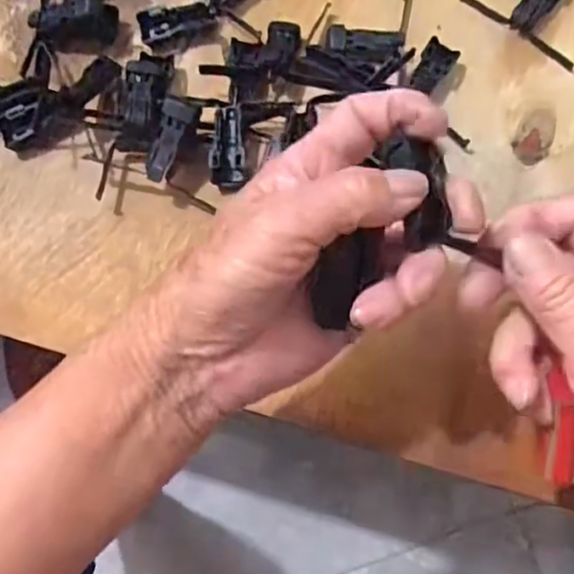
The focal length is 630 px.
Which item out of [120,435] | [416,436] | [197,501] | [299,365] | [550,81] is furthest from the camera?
[197,501]

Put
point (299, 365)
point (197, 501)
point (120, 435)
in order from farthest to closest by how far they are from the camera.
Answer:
point (197, 501), point (299, 365), point (120, 435)

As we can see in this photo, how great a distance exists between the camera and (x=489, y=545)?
2.139 feet

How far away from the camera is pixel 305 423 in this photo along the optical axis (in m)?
0.34

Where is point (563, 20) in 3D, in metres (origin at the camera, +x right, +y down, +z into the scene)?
(0.176, -0.169, 0.395)

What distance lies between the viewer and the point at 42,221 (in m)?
0.38

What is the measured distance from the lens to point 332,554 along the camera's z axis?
0.66 metres

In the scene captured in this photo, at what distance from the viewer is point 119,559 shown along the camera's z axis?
2.165 ft

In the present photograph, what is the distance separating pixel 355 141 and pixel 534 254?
7.9 cm

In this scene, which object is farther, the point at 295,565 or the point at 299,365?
the point at 295,565

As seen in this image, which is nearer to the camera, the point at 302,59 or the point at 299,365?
the point at 299,365

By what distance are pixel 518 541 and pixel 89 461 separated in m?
0.57

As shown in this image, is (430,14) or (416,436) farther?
(430,14)

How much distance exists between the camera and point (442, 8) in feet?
1.32

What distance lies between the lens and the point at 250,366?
9.10 inches

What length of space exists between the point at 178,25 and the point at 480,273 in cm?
26.5

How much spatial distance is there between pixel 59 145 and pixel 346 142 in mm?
213

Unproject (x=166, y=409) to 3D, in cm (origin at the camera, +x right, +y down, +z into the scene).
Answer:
(-4.3, 4.4, 22.9)

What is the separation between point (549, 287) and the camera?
221 mm

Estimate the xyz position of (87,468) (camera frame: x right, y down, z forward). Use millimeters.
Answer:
(-68, 62, 221)

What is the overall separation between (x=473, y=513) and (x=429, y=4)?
0.50m

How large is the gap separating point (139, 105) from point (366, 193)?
203 mm

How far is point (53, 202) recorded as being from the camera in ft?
1.24
